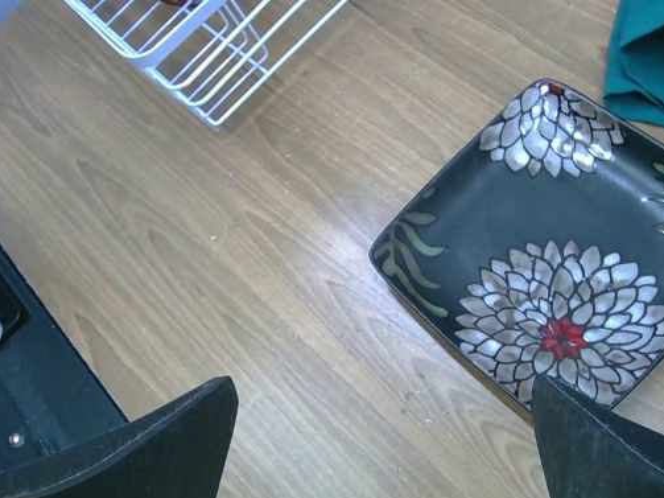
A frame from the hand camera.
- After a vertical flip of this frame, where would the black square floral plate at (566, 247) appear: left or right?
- Right.
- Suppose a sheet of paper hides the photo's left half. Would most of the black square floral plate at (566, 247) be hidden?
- No.
